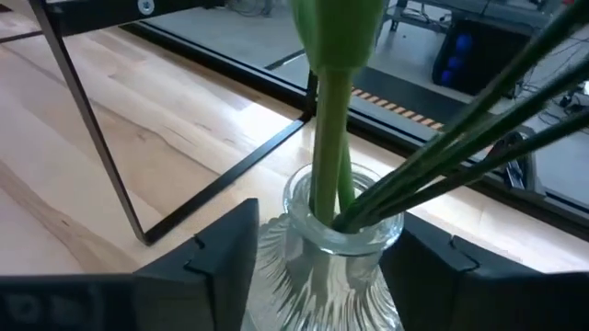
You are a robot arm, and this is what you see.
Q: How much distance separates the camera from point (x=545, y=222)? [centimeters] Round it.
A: 24 centimeters
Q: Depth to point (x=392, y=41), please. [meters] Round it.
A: 2.81 meters
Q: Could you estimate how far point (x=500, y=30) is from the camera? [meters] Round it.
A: 1.86 meters
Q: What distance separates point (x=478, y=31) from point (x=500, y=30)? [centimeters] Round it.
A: 12 centimeters
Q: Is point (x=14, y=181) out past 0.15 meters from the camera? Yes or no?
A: yes
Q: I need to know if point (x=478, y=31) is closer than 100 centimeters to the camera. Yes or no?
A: no
